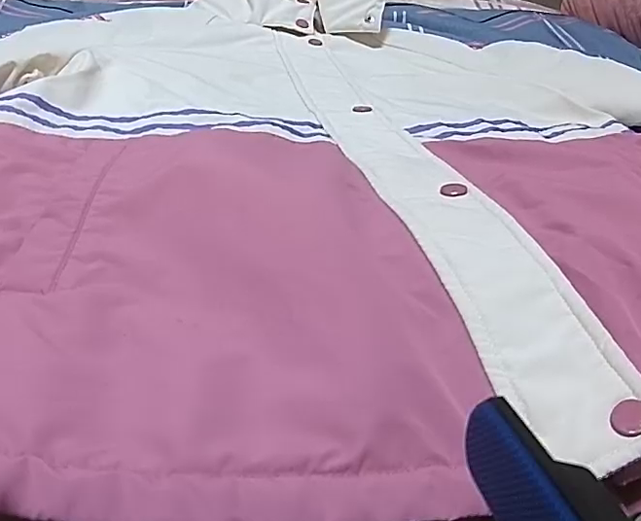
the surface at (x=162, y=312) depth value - 20.1 centimetres
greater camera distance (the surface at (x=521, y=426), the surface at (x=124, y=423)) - The surface at (x=124, y=423)
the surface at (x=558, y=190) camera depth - 32.1 centimetres
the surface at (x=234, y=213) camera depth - 26.2 centimetres
